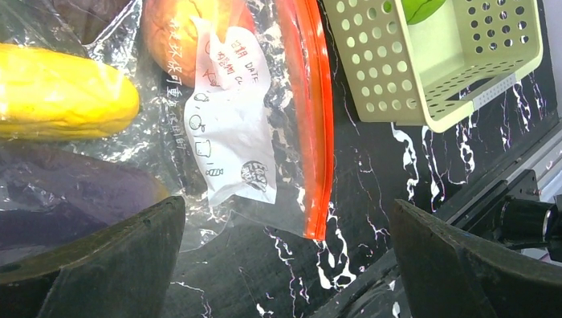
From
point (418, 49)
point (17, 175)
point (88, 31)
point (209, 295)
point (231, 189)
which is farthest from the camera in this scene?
point (418, 49)

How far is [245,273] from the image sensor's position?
0.912 feet

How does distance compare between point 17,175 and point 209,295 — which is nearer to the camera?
point 17,175

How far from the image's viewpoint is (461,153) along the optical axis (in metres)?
0.425

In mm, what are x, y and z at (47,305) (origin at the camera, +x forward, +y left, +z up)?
(68, 46, -29)

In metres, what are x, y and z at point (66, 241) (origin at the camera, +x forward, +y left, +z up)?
(0.163, 0.100, -0.039)

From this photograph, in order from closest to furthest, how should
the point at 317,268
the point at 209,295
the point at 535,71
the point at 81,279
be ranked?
the point at 81,279 → the point at 209,295 → the point at 317,268 → the point at 535,71

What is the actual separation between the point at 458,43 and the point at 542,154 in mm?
284

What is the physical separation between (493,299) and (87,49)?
19.9cm

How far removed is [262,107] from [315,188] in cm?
6.3

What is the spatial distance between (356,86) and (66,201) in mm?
242

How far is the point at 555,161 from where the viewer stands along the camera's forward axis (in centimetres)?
57.0

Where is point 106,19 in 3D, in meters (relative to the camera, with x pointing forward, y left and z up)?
(0.180, 0.089, 0.071)

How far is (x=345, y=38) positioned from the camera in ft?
0.981

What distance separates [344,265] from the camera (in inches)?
13.06

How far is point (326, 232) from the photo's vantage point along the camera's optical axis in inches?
12.58

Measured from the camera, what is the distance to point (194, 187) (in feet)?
0.766

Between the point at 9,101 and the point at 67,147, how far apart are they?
4.4 cm

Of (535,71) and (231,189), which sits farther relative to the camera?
(535,71)

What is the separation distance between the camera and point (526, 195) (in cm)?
50.4

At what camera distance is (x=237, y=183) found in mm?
229

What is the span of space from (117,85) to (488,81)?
0.317 metres

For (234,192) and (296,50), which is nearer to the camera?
(296,50)
